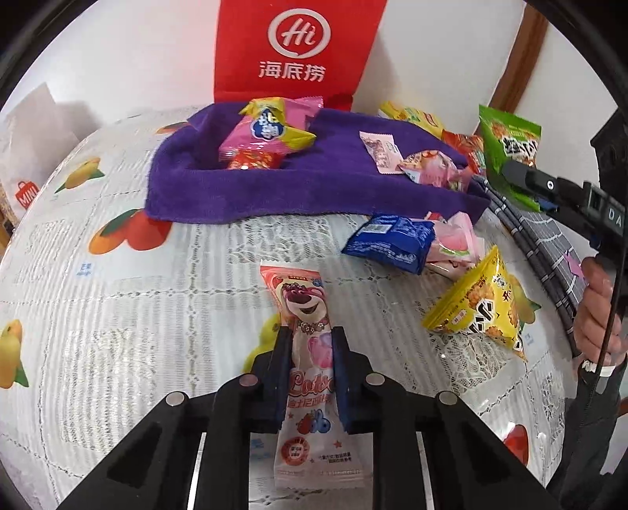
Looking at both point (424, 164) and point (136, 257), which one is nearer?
point (136, 257)

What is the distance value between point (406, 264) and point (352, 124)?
279 millimetres

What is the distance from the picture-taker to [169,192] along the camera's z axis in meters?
0.15

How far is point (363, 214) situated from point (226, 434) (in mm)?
191

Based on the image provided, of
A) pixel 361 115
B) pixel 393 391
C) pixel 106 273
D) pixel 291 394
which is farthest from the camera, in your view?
pixel 361 115

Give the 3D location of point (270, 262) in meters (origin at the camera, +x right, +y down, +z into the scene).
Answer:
(-0.027, -0.007, 0.160)

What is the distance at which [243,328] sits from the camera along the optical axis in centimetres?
12.9

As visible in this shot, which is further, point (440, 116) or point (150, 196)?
point (440, 116)

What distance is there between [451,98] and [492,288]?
1.969 feet

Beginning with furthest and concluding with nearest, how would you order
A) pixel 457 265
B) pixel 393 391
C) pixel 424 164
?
pixel 424 164
pixel 457 265
pixel 393 391

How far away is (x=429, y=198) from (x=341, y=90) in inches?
9.73

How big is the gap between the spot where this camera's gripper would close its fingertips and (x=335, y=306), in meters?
0.03

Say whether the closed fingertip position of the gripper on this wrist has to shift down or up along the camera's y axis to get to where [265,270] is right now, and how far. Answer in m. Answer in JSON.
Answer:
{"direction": "up", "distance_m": 0.037}

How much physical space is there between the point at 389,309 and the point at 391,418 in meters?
0.10

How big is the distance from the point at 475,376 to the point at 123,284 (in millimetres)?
252

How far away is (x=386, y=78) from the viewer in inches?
14.71

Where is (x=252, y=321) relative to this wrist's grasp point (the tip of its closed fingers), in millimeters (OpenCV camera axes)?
(-32, -7, 2)

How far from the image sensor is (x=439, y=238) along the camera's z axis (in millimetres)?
163

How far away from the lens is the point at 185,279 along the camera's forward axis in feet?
0.46

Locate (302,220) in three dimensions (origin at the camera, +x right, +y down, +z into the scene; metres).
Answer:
(-0.006, -0.041, 0.186)

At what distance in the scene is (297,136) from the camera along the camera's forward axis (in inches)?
8.72

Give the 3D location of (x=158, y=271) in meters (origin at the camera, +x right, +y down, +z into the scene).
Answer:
(-0.101, -0.001, 0.138)

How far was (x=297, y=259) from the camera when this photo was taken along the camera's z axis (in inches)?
6.53

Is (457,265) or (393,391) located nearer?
(393,391)

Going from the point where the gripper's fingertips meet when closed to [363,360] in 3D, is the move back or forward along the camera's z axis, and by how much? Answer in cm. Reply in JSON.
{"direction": "back", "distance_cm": 3.8}

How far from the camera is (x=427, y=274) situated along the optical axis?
180mm

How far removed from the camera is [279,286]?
0.420 feet
